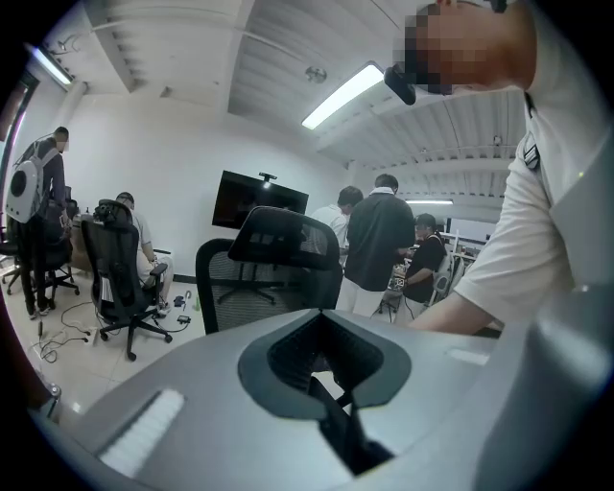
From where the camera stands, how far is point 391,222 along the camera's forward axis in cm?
89.9

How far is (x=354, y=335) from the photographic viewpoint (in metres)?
0.069

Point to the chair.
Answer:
[279, 265]

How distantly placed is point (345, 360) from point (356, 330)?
2.4 cm

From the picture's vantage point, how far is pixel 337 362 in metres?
0.081

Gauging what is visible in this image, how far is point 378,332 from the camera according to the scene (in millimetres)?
67

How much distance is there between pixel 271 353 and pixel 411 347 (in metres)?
0.065

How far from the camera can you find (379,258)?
3.019ft

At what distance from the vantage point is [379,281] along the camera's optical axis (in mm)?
927

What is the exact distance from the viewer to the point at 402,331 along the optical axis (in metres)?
0.064

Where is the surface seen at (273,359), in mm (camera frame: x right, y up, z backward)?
(-17, -57, -57)

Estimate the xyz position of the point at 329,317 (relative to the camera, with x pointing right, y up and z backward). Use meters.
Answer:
(0.014, -0.053, -0.090)

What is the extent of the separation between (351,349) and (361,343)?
1.1 cm

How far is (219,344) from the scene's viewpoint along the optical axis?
5.5 cm
